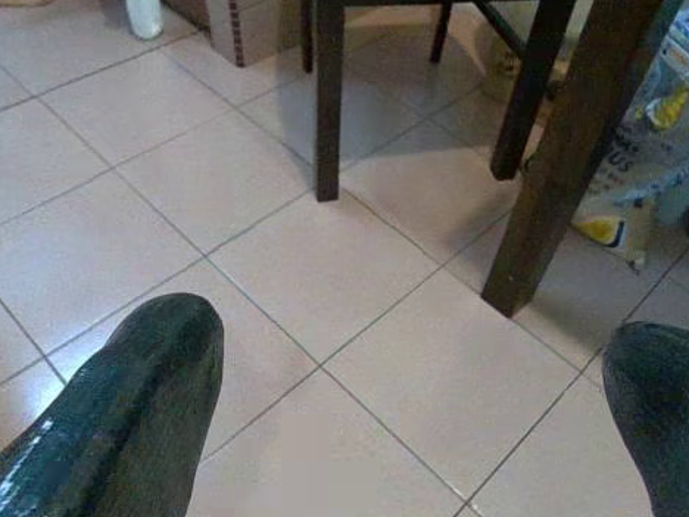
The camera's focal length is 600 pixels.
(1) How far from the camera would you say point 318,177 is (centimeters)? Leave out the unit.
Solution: 99.8
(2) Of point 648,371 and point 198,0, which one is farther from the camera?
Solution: point 198,0
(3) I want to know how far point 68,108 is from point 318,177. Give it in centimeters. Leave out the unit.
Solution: 51.1
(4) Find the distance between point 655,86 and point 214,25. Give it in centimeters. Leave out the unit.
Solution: 84.1
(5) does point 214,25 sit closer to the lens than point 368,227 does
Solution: no
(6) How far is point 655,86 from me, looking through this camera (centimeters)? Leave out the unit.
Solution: 84.8
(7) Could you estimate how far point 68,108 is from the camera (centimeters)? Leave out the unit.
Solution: 115.1
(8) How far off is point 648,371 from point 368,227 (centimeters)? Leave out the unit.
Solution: 92.5
